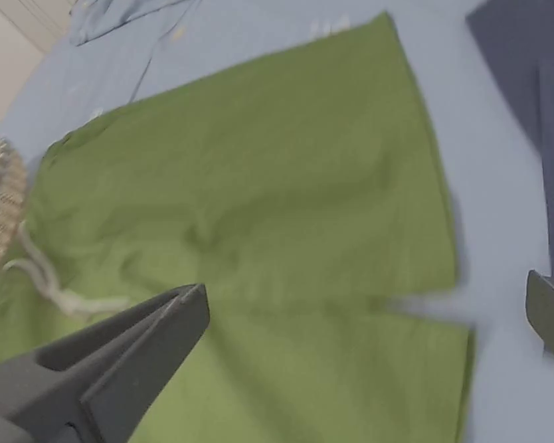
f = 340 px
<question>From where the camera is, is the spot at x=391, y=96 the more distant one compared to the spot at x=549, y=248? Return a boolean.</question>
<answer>True</answer>
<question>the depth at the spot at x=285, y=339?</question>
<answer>About 0.196 m</answer>
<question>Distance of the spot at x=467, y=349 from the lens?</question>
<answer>About 0.154 m</answer>
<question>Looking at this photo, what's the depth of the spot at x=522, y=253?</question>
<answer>About 0.158 m</answer>
